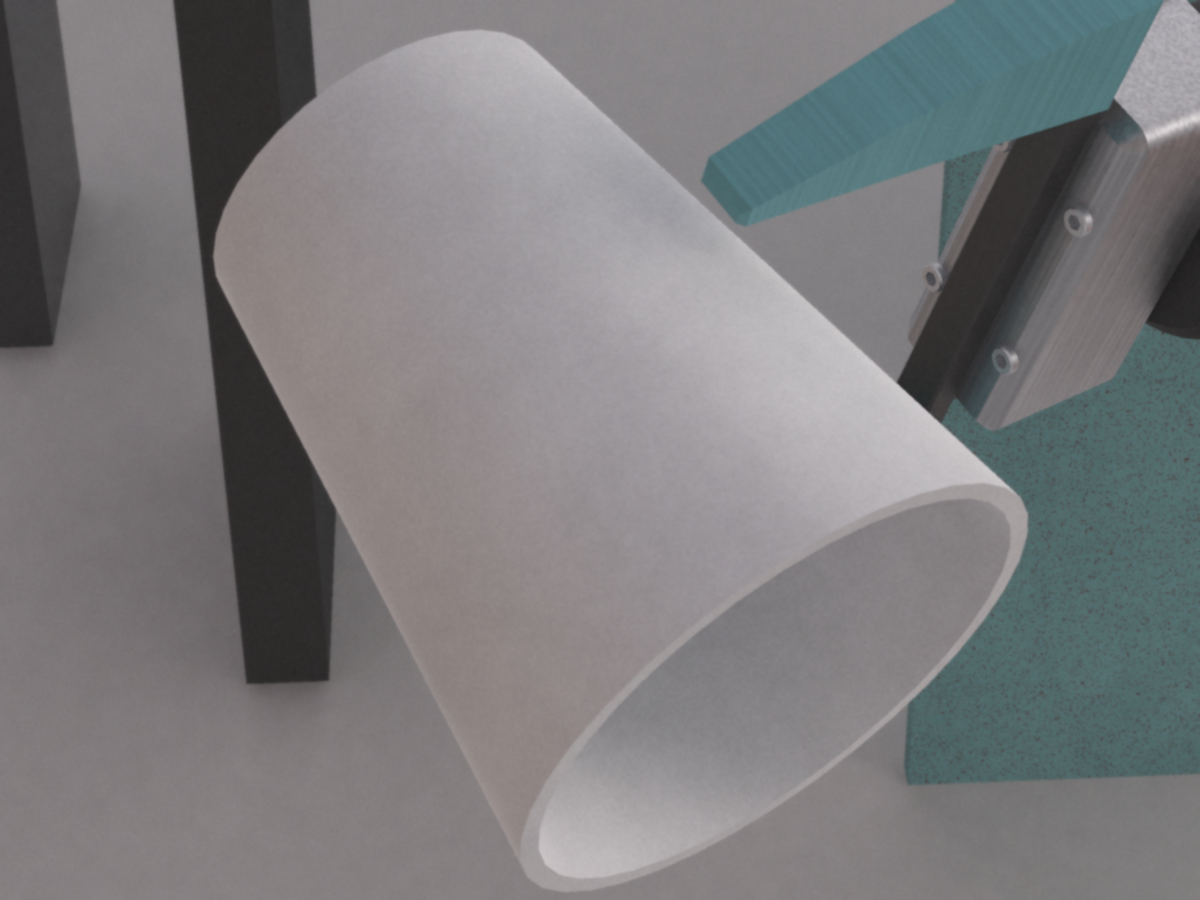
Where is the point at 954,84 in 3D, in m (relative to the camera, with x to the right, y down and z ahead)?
(0.049, -0.050, 0.417)

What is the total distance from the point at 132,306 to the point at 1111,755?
90.5 centimetres

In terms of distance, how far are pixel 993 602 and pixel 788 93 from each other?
228.3cm

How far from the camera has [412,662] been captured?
6.833 feet

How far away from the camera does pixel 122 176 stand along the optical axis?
259.6cm

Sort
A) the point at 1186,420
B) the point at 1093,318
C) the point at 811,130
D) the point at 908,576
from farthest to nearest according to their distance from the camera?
the point at 1186,420, the point at 1093,318, the point at 908,576, the point at 811,130

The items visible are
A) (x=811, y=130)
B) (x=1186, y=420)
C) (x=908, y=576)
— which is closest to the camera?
(x=811, y=130)

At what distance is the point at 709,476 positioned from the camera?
0.389 m

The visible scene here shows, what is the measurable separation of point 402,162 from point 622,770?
0.097m

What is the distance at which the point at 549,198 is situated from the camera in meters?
0.418

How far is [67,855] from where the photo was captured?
1.936 m

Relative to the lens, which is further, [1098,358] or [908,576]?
[1098,358]

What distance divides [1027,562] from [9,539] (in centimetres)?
76.6

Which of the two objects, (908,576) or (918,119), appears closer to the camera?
(918,119)

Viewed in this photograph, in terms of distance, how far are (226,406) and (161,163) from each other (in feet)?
2.425

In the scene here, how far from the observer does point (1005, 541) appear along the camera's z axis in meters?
0.427

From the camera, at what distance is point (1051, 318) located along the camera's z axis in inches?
19.01

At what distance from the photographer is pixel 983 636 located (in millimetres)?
1905

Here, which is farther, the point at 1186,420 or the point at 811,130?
the point at 1186,420

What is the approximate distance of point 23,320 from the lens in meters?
2.372

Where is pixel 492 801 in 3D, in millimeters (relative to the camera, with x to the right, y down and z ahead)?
(-15, 48, 410)

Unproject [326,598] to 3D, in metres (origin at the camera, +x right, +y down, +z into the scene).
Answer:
(-0.187, 0.101, 2.063)

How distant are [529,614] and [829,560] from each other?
0.077 meters
